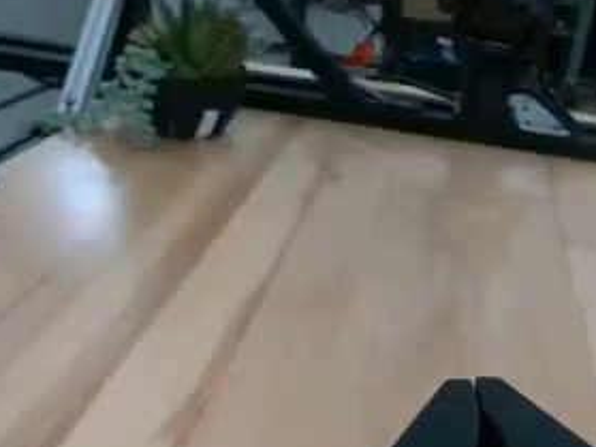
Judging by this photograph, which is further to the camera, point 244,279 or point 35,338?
point 244,279

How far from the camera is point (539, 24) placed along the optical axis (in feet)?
1.306

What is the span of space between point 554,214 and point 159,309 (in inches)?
12.69

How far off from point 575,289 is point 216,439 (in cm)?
25.8

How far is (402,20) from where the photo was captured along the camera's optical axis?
0.438 m

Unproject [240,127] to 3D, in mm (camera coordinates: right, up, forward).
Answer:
(-51, 88, 674)

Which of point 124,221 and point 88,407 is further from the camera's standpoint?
point 124,221

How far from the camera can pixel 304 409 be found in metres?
0.312

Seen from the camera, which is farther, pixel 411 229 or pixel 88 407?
pixel 411 229

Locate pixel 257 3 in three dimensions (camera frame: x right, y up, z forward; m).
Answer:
(-0.035, 0.206, 0.688)

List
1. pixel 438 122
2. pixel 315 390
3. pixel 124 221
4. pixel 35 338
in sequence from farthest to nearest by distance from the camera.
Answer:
pixel 438 122 > pixel 124 221 > pixel 35 338 > pixel 315 390

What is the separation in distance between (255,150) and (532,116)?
28.2cm

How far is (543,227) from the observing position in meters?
0.513

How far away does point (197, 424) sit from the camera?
300 mm

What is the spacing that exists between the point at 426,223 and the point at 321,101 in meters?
0.244

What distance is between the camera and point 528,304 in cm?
40.8

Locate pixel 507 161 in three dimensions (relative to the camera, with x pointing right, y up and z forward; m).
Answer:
(0.200, 0.059, 0.648)

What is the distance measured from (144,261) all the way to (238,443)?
0.166 m

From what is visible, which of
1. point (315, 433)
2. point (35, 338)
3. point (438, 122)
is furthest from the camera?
point (438, 122)

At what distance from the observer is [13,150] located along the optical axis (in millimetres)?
584

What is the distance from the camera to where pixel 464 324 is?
38.4 centimetres

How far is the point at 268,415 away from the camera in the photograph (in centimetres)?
30.7

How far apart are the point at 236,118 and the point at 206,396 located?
416 millimetres
